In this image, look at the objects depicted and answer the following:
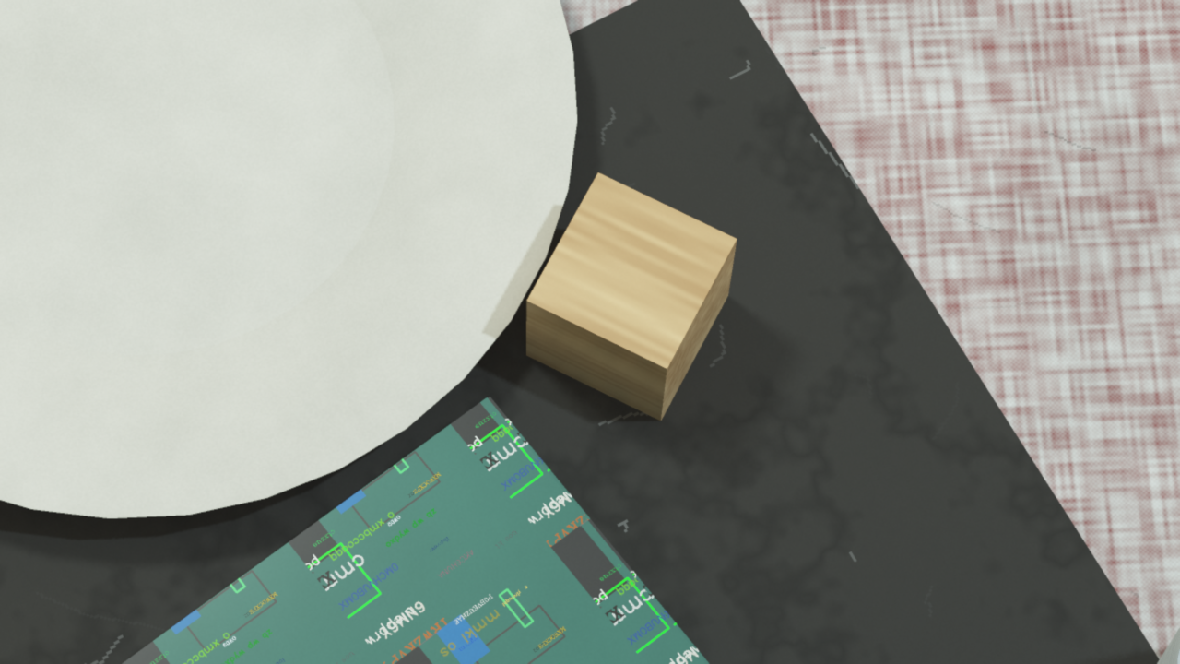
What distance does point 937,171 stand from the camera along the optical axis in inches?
40.86

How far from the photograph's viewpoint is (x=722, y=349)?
3.335 feet

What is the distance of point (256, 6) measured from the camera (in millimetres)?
1047

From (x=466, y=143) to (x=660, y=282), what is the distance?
82 mm

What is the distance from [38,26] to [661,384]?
0.214m

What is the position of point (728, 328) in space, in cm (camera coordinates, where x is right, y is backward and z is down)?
(3.9, -101.9, -0.1)

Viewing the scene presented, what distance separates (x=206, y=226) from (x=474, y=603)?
139 millimetres

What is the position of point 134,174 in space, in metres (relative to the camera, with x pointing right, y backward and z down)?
(-0.129, -1.027, -0.044)

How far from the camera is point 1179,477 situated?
1007 millimetres

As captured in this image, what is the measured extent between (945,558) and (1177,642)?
0.119 meters

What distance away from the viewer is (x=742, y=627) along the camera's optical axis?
98.8 cm

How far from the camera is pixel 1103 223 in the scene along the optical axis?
3.390 feet

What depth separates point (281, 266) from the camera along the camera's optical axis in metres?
1.018

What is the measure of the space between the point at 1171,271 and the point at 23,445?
1.066 ft

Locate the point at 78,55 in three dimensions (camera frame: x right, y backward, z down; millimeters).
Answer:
(-146, -1040, -79)

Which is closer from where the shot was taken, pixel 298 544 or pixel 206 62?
pixel 298 544

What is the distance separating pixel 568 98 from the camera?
1.024 metres

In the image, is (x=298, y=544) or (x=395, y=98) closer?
(x=298, y=544)

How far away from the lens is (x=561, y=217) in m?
1.030

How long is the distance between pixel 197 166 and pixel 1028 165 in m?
0.237
